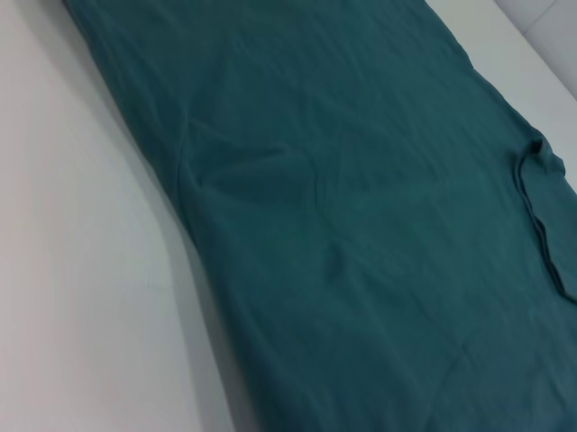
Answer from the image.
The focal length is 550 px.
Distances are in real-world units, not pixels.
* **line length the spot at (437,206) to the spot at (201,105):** 7.3in
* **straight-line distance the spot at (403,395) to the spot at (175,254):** 4.9in
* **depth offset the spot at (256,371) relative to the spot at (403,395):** -1.4in
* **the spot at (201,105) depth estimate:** 12.4in
